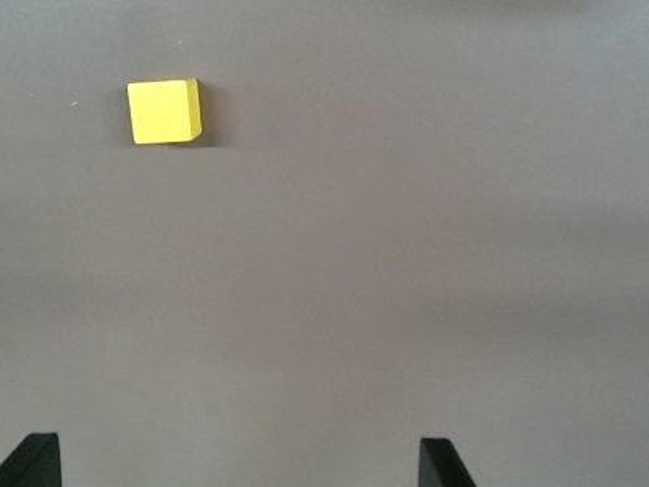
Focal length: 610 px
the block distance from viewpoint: 0.50 metres
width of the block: 0.06 metres
